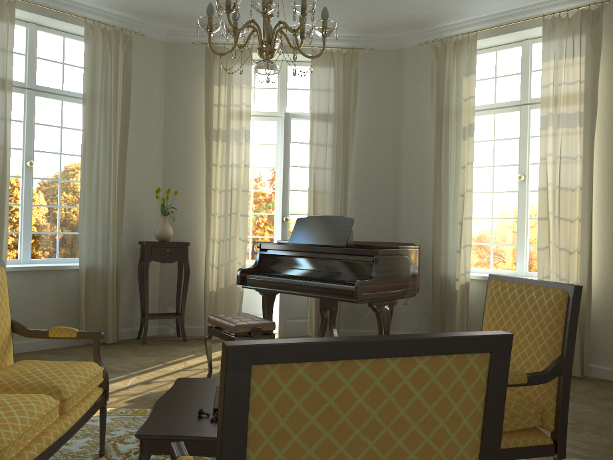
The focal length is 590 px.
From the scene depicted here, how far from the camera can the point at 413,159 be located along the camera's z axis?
22.7 feet

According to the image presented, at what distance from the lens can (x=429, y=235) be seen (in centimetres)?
676

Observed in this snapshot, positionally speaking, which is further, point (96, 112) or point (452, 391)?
point (96, 112)

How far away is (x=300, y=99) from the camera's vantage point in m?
7.38

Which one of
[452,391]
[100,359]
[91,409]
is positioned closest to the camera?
[452,391]

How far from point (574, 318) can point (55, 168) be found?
5.54 metres

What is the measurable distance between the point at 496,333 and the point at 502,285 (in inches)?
74.2

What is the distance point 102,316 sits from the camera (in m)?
6.35

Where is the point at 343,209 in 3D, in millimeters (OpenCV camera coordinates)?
(425, -240, 6858)

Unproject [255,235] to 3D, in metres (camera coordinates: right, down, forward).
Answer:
(-0.63, 0.07, 7.37)

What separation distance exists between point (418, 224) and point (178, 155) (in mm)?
2953

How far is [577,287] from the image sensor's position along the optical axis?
2.67 meters

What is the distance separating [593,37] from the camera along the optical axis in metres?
5.42

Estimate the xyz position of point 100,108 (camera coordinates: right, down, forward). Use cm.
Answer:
(-219, -129, 627)

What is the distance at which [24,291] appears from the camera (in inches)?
232

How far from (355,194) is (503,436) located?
466 centimetres

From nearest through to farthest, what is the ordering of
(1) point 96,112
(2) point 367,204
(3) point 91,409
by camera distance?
(3) point 91,409
(1) point 96,112
(2) point 367,204

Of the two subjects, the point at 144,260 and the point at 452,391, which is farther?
the point at 144,260

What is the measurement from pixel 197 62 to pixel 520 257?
4316mm

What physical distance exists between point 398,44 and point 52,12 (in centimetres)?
384

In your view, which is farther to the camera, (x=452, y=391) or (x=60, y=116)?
(x=60, y=116)

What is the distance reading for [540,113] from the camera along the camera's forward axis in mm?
6227

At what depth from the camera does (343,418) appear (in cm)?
124
